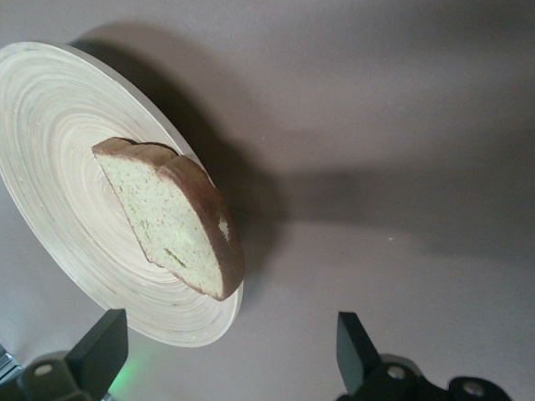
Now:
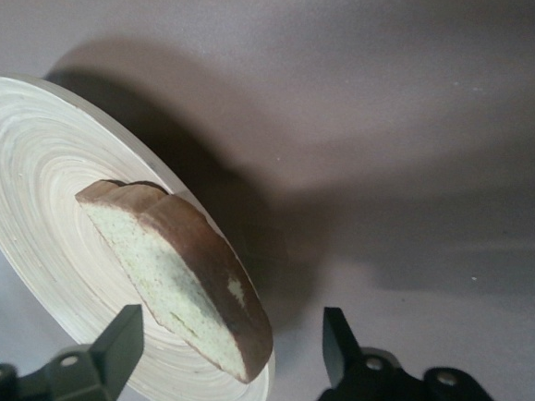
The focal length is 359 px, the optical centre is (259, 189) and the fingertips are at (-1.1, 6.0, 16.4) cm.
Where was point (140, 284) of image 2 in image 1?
[140, 225]
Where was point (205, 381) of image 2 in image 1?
[181, 312]
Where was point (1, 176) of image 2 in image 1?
[18, 123]
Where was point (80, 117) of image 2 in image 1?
[112, 86]
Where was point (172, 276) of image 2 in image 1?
[175, 216]
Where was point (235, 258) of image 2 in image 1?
[225, 206]
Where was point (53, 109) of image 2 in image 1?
[87, 76]
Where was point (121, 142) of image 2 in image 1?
[145, 110]
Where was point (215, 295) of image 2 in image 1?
[209, 230]
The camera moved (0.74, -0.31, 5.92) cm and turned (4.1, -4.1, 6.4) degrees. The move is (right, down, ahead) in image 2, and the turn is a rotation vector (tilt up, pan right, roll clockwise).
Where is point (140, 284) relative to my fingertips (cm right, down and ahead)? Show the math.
Same point in image 1: (140, 225)
Lens distortion: small
With the camera's turn undone = (140, 225) rotated by (-4.1, 4.1, -6.4) degrees = (173, 262)
Disparity in x = 173 - 140 = 33 px
Pixels from centre = 173 - 259 = -86 px
Depth = (focal length * move right - pixels from centre * move ahead) / disparity = (359 * 0.74 - (-86) * 5.92) / 33 = (265.66 - (-509.12)) / 33 = 774.78 / 33 = 23.5 cm
Right of the camera = (x - centre x) * depth / focal length = (140 - 259) * 23.5 / 359 = -7.8 cm
Down from the camera = (y - centre y) * depth / focal length = (284 - 189) * 23.5 / 359 = 6.2 cm
Offset = (right, down, depth) - fingertips = (-7.8, 6.2, 23.5) - (-1.1, 6.0, 16.4) = (-6.7, 0.2, 7.1) cm
Between the fingers? no
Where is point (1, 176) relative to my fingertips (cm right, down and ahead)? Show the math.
Same point in image 1: (18, 123)
Lens distortion: small
With the camera's turn undone = (18, 123) rotated by (-4.1, 4.1, -6.4) degrees = (51, 176)
Disparity in x = 51 - 1 = 50 px
Pixels from centre = 51 - 259 = -208 px
Depth = (focal length * move right - pixels from centre * move ahead) / disparity = (359 * 0.74 - (-208) * 5.92) / 50 = (265.66 - (-1231.36)) / 50 = 1497.02 / 50 = 29.9 cm
Right of the camera ~ -21.8 cm
Down from the camera ~ -1.1 cm
Offset = (right, down, depth) - fingertips = (-21.8, -1.1, 29.9) - (-1.1, 6.0, 16.4) = (-20.7, -7.1, 13.5) cm
Between the fingers? no
